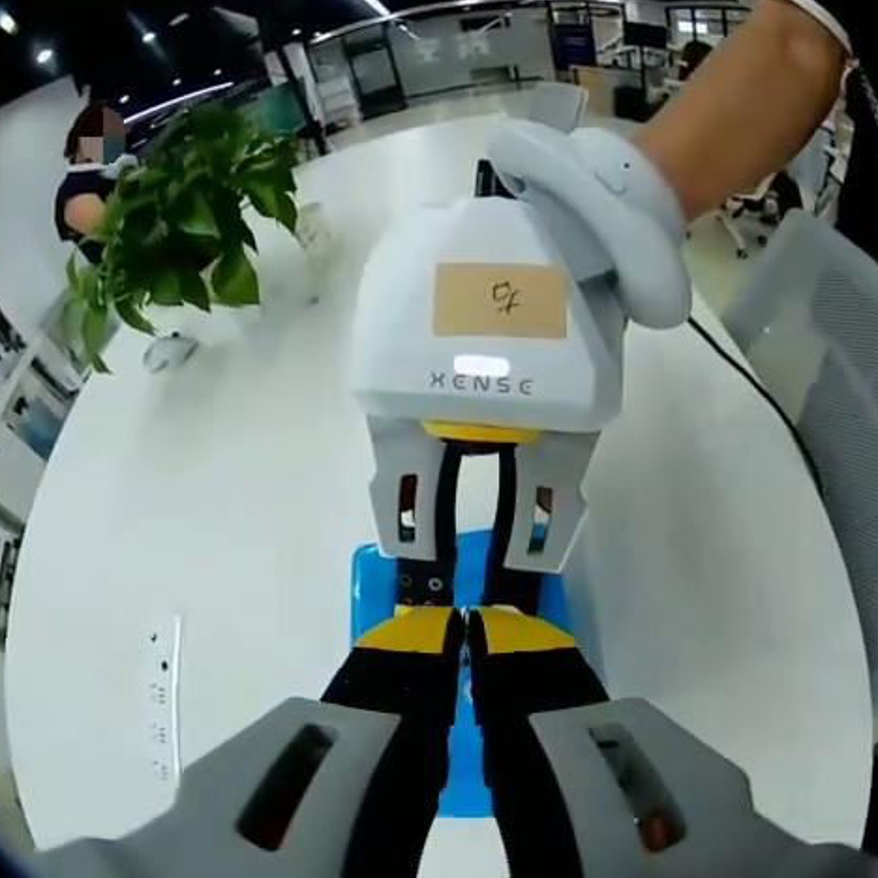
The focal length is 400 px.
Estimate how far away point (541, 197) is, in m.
0.078
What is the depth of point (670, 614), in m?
0.215
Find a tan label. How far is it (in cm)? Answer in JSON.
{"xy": [481, 301], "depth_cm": 7.5}
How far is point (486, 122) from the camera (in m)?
1.085
